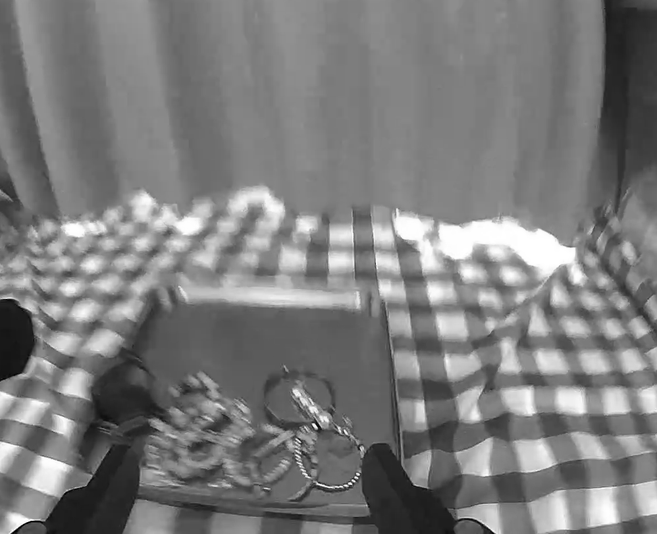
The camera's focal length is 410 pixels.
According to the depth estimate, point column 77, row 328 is 15.2 inches from the camera.
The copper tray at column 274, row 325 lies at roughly 15.9 inches from the camera.
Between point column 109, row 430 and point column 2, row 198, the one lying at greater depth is point column 2, row 198.
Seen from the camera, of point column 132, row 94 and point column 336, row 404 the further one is point column 132, row 94.
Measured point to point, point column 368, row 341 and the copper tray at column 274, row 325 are 3.8 inches apart.
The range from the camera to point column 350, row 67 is 18.5 inches.
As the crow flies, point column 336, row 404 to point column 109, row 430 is 7.5 inches.
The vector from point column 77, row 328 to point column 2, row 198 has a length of 15.4 inches.
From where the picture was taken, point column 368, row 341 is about 15.2 inches away.
